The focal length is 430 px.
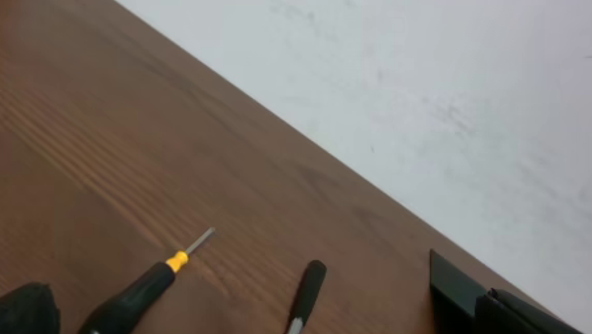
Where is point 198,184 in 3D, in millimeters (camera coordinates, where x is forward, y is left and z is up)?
(408, 94, -16)

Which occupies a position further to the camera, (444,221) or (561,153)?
(444,221)

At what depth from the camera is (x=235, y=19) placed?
0.598 m

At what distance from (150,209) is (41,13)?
309 millimetres

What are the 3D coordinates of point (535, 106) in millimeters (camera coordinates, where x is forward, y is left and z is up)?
(553, -300, 76)

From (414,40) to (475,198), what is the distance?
0.774ft

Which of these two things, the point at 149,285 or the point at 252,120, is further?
the point at 252,120

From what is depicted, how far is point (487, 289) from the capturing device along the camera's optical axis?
59.6cm

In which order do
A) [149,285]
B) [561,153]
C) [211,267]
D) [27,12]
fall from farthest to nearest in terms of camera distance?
[561,153], [27,12], [211,267], [149,285]

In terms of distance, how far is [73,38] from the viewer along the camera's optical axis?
1.560 ft

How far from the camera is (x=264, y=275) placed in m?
0.366

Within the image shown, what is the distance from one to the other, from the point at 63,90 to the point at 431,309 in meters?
0.443

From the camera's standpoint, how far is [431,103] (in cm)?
58.0

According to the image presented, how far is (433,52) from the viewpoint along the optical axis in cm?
55.6

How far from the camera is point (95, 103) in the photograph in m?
0.410

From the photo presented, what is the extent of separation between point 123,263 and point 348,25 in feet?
1.377

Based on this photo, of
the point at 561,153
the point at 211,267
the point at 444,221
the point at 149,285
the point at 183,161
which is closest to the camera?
the point at 149,285

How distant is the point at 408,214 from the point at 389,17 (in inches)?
10.84

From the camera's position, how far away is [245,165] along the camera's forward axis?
0.483m

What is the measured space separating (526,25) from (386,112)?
193 millimetres

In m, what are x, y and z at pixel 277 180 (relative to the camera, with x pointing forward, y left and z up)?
(0.498, 0.022, -0.015)

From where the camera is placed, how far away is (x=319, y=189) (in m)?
0.541

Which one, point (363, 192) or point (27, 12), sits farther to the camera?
point (363, 192)
